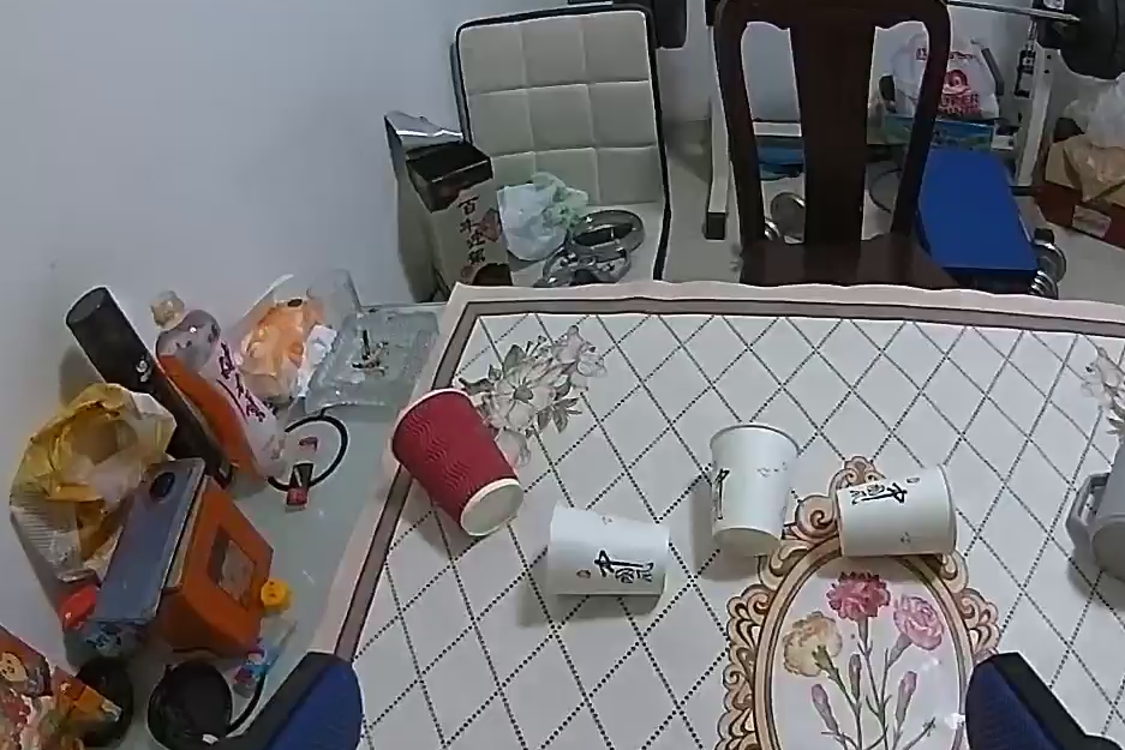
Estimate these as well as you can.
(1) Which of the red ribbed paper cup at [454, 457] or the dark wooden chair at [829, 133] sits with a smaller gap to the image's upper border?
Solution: the dark wooden chair
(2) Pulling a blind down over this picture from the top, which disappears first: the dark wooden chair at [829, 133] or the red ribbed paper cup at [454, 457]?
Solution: the dark wooden chair
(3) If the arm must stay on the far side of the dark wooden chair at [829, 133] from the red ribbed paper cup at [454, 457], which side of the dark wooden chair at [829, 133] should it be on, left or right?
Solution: right
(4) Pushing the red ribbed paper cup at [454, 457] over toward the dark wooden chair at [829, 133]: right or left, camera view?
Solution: right
